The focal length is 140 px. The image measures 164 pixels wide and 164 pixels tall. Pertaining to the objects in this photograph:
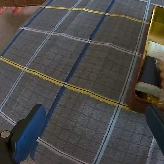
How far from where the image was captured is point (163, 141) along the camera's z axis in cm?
7.2

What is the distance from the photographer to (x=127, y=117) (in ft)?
0.666

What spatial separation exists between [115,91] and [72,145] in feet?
0.372

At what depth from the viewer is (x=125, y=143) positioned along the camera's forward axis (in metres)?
0.185

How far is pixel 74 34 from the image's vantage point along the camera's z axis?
0.995ft

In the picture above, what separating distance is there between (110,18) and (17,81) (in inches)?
10.33

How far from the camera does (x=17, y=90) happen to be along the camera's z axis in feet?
0.847

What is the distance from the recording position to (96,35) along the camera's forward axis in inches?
11.43

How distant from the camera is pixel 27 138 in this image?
80 mm

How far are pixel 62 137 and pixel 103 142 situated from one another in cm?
6.5

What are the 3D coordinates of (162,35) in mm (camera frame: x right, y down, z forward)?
(183, -104, 263)

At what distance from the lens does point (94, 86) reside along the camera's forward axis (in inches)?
9.30

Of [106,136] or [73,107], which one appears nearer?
[106,136]

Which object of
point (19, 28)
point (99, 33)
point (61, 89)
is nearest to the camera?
point (61, 89)

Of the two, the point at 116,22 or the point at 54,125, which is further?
the point at 116,22

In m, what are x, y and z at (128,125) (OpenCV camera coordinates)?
(0.070, 0.069, 0.197)

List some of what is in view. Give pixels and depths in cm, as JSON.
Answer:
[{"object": "plaid tablecloth", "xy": [74, 41], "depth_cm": 29.3}]

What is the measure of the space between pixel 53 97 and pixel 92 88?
2.73 inches
